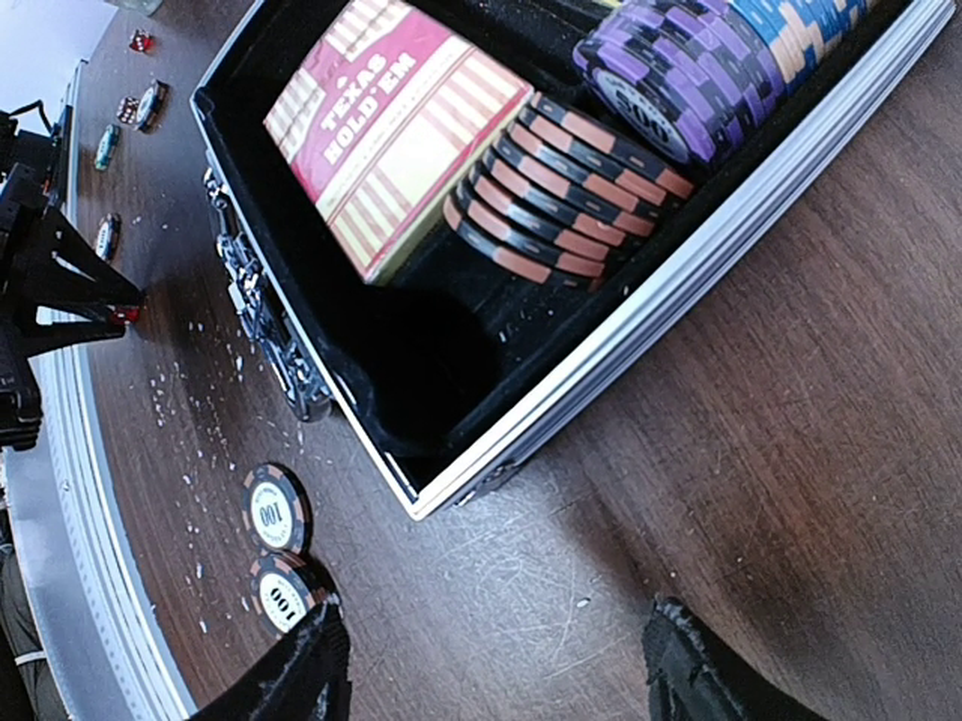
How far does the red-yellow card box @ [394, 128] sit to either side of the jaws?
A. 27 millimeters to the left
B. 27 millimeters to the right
A
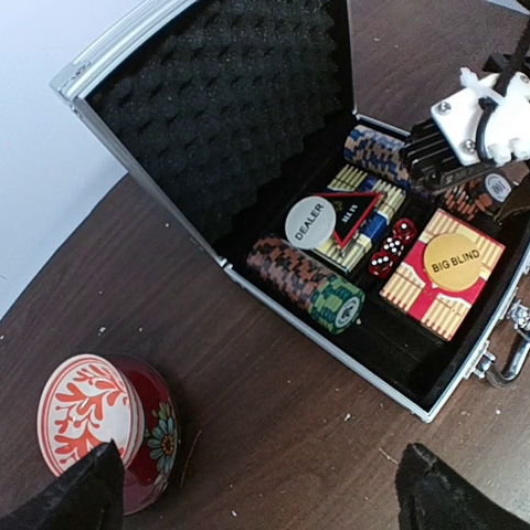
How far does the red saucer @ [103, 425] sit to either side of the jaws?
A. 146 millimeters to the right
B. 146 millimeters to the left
B
